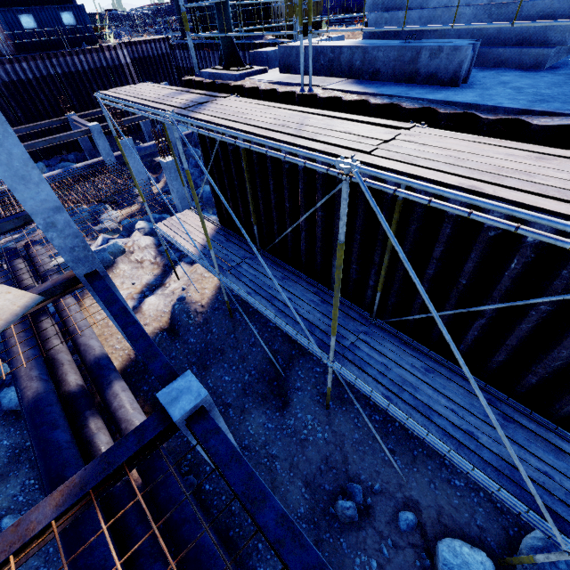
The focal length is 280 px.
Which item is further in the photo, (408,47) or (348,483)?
(348,483)

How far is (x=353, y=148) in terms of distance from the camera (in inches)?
126

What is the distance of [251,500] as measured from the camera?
11.7ft

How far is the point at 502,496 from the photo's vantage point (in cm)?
409

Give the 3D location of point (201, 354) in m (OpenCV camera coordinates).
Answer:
(-2.70, 2.24, 9.25)

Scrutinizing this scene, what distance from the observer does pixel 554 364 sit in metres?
4.23

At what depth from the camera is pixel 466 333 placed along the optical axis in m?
5.06

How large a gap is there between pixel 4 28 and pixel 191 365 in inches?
1192

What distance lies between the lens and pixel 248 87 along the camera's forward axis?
5730mm

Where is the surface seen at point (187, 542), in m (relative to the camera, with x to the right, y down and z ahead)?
(-1.83, 4.84, 5.35)

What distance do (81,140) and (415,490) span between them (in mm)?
28264

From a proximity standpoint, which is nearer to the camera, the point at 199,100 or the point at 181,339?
the point at 199,100

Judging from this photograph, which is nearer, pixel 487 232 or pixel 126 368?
pixel 487 232

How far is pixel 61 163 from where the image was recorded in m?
22.1

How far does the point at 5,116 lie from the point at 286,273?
91.7 feet

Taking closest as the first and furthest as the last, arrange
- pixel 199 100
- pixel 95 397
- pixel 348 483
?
pixel 199 100
pixel 348 483
pixel 95 397

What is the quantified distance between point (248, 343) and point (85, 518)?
198 inches

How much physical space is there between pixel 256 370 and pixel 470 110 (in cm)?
761

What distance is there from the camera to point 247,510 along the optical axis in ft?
11.8

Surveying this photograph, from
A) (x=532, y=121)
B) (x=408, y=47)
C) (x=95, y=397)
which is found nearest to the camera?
(x=532, y=121)

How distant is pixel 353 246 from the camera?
19.5 feet

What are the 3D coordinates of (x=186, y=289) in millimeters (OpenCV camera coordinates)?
(-3715, 151, 10758)

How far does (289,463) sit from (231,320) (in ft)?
14.3
